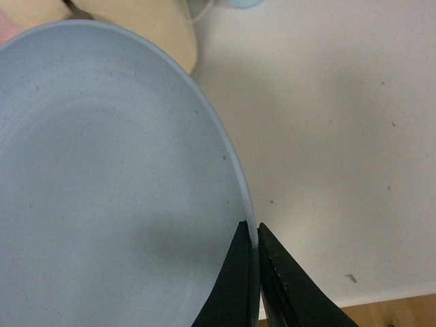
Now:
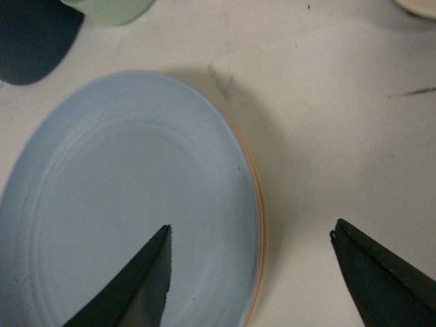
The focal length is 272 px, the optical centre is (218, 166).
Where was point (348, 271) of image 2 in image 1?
on the gripper
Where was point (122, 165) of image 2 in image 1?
out of view
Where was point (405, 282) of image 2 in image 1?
on the gripper
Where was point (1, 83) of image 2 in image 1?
out of view
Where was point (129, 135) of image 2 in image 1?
out of view
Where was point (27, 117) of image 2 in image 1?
out of view
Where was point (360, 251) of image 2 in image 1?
on the gripper
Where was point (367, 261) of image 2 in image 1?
on the gripper
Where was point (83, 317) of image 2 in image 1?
on the gripper
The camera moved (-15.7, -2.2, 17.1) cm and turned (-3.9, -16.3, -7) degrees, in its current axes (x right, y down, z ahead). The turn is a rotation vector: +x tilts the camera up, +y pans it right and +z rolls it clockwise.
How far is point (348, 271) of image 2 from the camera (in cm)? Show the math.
Match in image 1: it moves with the camera, so can't triangulate
Depth ≈ 9.2 cm
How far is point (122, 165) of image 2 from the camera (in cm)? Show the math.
Match in image 1: out of view, so can't triangulate
Depth ≈ 22.4 cm
